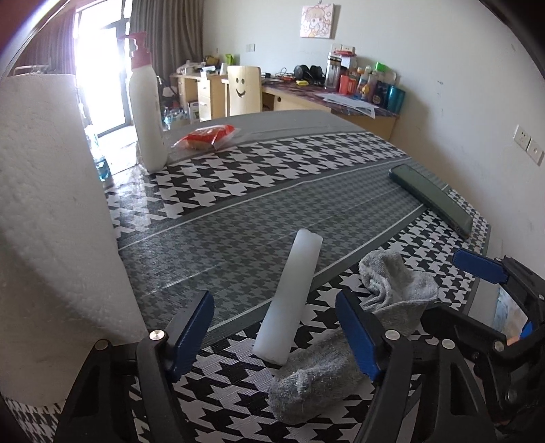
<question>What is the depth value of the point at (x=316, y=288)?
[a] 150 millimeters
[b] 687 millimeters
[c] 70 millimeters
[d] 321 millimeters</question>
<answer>[a]</answer>
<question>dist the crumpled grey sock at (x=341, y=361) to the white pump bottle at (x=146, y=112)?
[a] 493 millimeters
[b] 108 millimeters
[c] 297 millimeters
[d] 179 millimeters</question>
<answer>[c]</answer>
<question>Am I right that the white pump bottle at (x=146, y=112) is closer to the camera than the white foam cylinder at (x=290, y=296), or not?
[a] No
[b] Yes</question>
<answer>[a]</answer>
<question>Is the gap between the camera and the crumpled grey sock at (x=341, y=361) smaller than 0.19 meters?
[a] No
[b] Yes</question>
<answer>[b]</answer>
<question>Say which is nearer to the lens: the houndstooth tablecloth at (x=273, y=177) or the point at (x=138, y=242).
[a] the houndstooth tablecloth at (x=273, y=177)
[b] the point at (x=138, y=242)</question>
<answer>[b]</answer>
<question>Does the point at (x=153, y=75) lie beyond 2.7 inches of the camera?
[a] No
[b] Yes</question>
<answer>[b]</answer>
